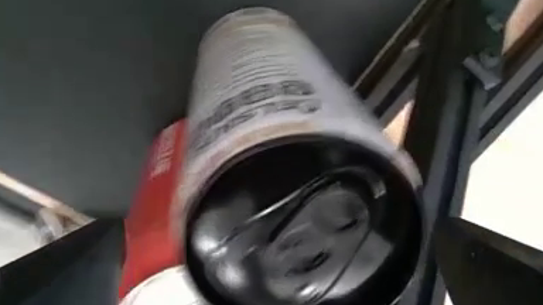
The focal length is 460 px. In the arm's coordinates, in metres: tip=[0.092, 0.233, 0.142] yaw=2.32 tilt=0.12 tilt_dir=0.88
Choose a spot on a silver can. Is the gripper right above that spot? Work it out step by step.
Silver can: at (296, 201)
Spot straight below the gripper: (281, 228)
Offset right in the picture ≈ 0.004 m
Offset up in the picture ≈ 0.007 m
Picture right, in the arm's axes = (cos(yaw), sin(yaw)) = (cos(2.32), sin(2.32)) = (-0.681, 0.732)
Picture up, in the arm's axes = (-sin(yaw), cos(yaw)) = (-0.732, -0.681)
Move = offset right × picture right + offset up × picture up = 0.004 × (-0.681, 0.732) + 0.007 × (-0.732, -0.681) = (-0.008, -0.002) m
New position = tip + move = (0.092, 0.233) + (-0.008, -0.002) = (0.084, 0.231) m
Distance to move = √((-0.008)² + (-0.002)²) = 0.008 m
Lined up (within 0.02 m)? 0.008 < 0.02, so yes
